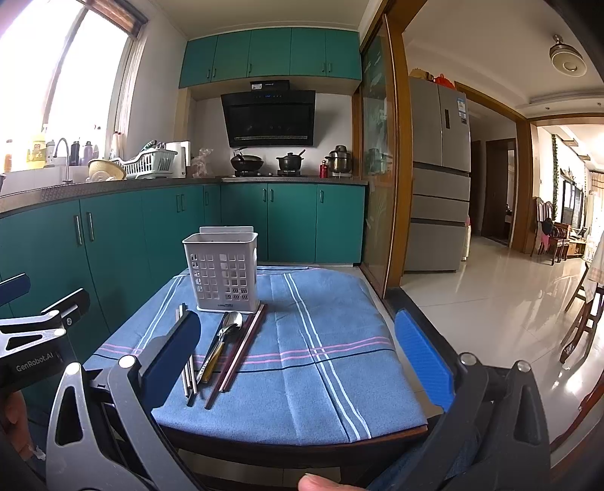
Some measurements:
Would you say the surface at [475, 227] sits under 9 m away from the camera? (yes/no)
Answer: yes
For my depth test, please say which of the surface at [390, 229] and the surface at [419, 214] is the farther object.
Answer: the surface at [419, 214]
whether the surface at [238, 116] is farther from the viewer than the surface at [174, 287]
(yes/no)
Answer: yes
